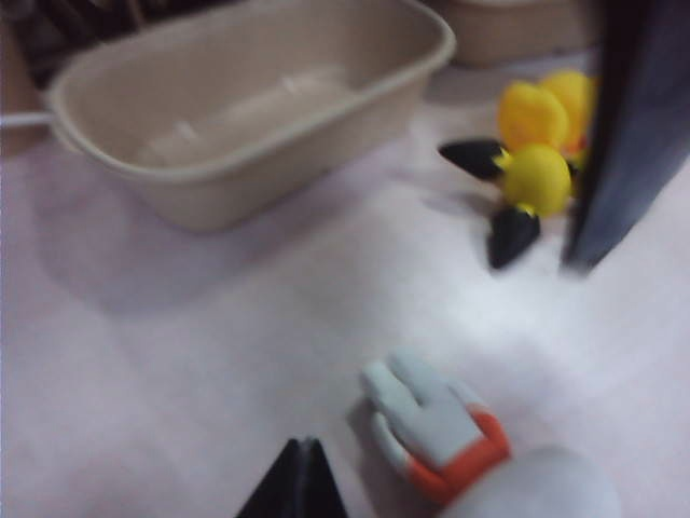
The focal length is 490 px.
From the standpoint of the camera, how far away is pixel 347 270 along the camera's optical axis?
20.9 cm

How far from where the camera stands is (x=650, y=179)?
0.120 m

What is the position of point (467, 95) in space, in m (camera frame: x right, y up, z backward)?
(0.068, 0.099, -0.294)

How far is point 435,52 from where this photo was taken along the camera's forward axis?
241 mm

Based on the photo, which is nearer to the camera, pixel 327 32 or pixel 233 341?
pixel 233 341

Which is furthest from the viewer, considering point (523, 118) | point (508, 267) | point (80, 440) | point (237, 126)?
point (237, 126)

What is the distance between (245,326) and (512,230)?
118 millimetres

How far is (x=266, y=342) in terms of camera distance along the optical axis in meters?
0.186

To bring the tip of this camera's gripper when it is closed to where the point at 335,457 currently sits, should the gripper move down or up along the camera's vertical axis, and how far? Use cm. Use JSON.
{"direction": "down", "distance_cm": 2.6}

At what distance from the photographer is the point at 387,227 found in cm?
22.5

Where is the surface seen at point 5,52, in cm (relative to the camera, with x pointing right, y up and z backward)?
(-16.4, 9.8, -23.0)

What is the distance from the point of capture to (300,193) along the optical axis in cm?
23.8

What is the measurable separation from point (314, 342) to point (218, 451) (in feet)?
0.163

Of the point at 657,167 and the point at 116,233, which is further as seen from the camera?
the point at 116,233

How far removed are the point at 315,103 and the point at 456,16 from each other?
96mm

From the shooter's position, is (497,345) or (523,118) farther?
(523,118)

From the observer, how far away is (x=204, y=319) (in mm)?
192

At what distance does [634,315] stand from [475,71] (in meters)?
0.186

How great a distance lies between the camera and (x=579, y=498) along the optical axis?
11.8 cm

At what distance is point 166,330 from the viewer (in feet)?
0.622

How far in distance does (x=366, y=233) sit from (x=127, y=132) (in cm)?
12.9

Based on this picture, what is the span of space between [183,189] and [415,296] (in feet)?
0.327

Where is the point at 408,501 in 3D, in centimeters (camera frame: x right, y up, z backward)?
(1.7, -7.4, -15.1)

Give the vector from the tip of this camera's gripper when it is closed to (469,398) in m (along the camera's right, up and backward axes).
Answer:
(0.046, -0.006, -0.061)

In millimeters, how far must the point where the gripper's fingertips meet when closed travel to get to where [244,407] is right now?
81

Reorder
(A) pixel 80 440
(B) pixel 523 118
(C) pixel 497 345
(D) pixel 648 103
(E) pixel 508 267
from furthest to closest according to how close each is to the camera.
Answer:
1. (B) pixel 523 118
2. (E) pixel 508 267
3. (C) pixel 497 345
4. (A) pixel 80 440
5. (D) pixel 648 103

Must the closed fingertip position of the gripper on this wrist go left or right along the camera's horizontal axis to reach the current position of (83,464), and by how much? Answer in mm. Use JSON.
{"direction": "left", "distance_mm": 78}
